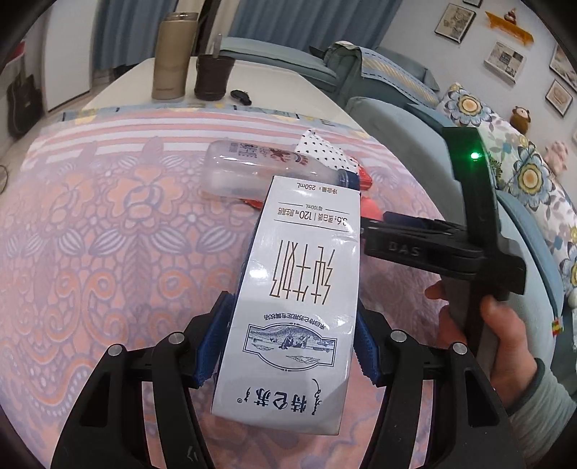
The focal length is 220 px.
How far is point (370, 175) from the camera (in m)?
0.334
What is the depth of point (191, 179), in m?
0.211
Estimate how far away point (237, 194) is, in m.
0.198
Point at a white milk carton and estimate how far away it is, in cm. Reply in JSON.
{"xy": [299, 299], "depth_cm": 9.6}
